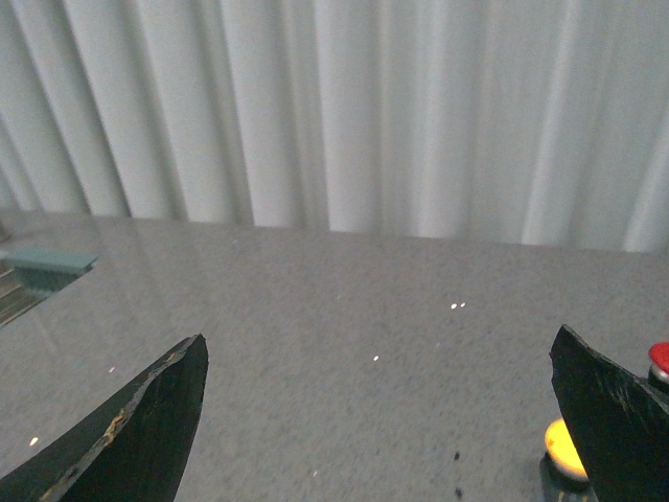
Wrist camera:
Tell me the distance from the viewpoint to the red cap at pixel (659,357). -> The depth is 31.0 centimeters.
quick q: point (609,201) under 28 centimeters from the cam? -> no
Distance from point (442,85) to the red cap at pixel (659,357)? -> roughly 42.4 centimeters
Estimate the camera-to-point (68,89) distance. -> That's 71.3 centimeters.
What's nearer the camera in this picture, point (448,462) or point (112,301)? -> Point (448,462) is nearer the lens.
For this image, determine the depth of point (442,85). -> Looks like 57.9 centimeters.
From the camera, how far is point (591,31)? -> Its depth is about 50.9 centimeters.
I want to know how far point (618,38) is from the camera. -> Looks like 50.5 centimeters.
